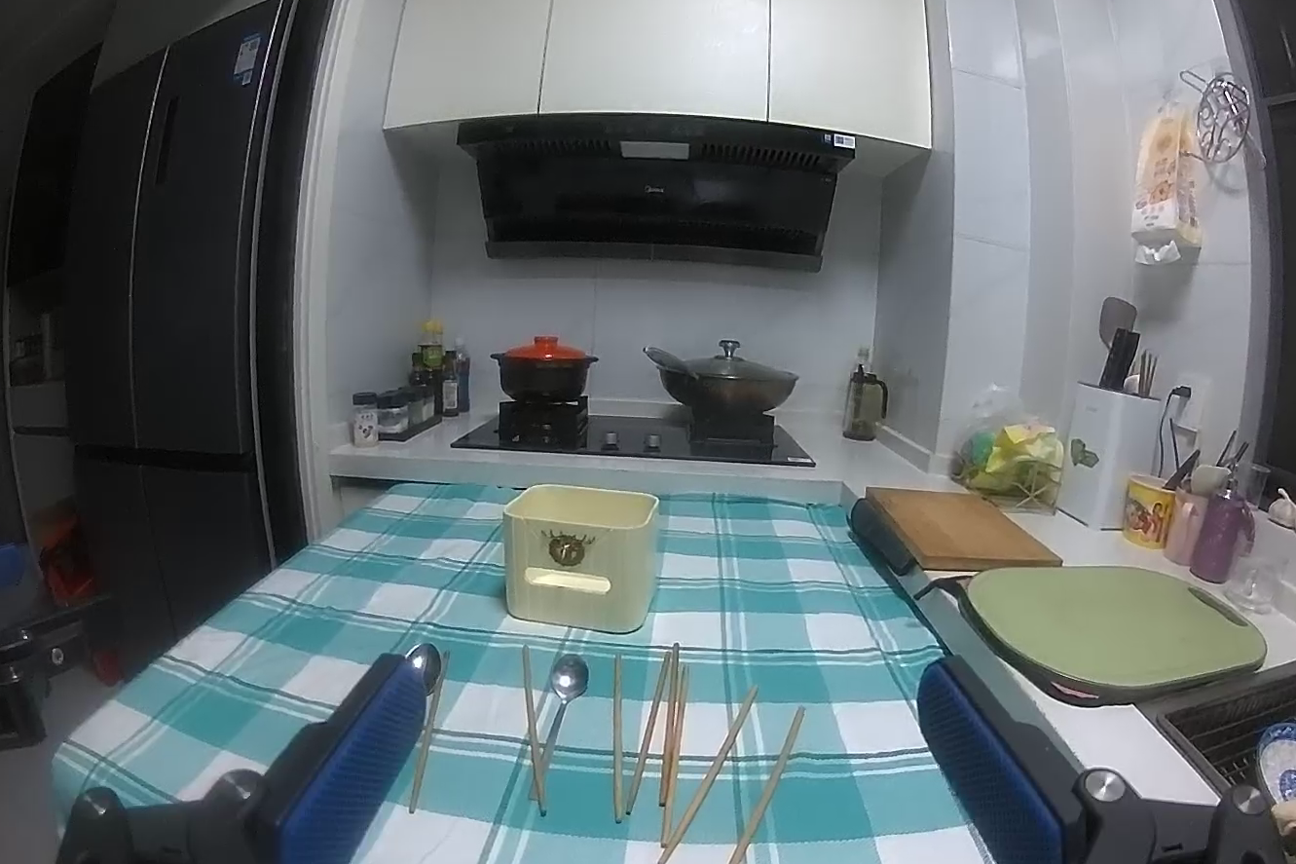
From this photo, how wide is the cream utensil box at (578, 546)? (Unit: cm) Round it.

16 centimeters

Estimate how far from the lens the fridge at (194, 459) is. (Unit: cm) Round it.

104 centimeters

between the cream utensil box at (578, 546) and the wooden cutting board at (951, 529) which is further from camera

the wooden cutting board

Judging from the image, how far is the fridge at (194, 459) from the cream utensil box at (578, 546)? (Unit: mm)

1066 millimeters

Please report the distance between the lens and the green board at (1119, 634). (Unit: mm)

481 millimeters

